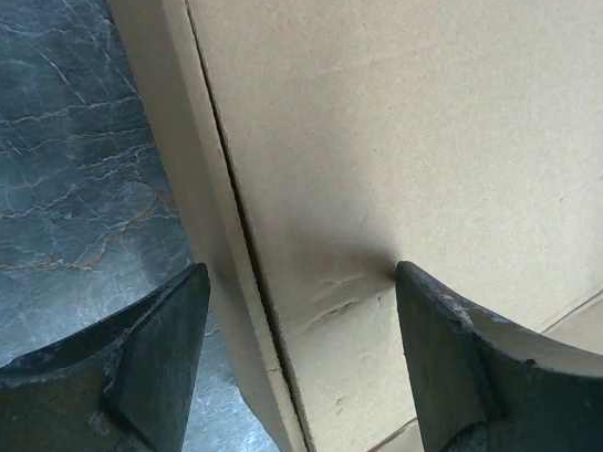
Give me the depth of pixel 176,409. Measure in cm. 11.2cm
Is pixel 319,195 nearer than 30cm to the camera or not? Return a boolean. True
Any idea how far pixel 445,270 is from pixel 103,308 in cm? 13.1cm
Estimate depth: pixel 488,296. Measure in cm. 18.4cm
What's the camera's distance to pixel 445,270 in cm? 16.9cm
From the camera's point of view, is pixel 287,171 or pixel 377,389 farther away? Pixel 377,389
What depth would a depth sensor at the camera report for pixel 103,308 in cm? 16.2cm
